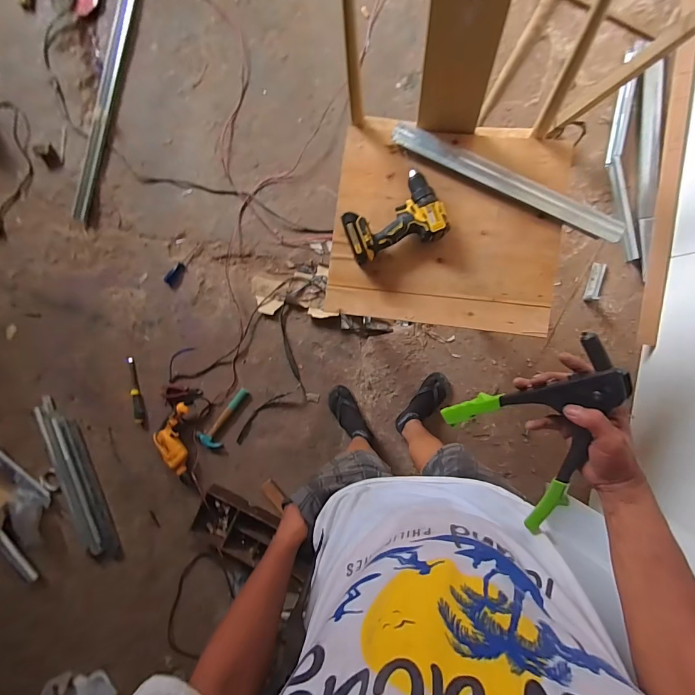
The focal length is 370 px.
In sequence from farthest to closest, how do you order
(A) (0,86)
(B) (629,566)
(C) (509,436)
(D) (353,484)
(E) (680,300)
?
1. (A) (0,86)
2. (C) (509,436)
3. (E) (680,300)
4. (D) (353,484)
5. (B) (629,566)

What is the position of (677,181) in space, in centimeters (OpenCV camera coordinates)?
(102.3, -51.3, 115.5)

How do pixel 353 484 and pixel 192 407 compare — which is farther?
pixel 192 407

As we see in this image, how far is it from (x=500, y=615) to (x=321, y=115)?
1.50 metres

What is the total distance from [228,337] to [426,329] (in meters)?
0.74

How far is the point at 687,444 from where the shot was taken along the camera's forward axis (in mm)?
1007

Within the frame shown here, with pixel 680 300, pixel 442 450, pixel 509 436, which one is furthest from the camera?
pixel 509 436

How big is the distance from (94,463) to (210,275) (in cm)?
96.1

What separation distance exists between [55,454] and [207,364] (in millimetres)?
841

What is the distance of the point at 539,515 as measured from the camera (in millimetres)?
477

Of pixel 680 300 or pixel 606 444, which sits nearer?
pixel 606 444

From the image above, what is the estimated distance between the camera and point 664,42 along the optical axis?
84.5 cm

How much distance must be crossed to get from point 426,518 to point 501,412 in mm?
1003

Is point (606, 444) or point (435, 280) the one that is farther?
point (435, 280)

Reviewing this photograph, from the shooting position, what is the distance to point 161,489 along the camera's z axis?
5.069 feet

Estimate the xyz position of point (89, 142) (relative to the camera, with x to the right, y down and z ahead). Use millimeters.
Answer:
(-993, -786, 1462)

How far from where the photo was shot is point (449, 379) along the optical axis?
1326 mm

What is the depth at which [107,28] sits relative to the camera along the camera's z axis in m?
1.48

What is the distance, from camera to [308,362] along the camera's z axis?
137.9 centimetres

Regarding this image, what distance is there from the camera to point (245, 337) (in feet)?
4.60

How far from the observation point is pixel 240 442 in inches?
56.56

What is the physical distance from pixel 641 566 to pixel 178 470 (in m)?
1.49

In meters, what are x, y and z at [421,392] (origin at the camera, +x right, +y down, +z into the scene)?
(0.265, 0.161, 1.308)
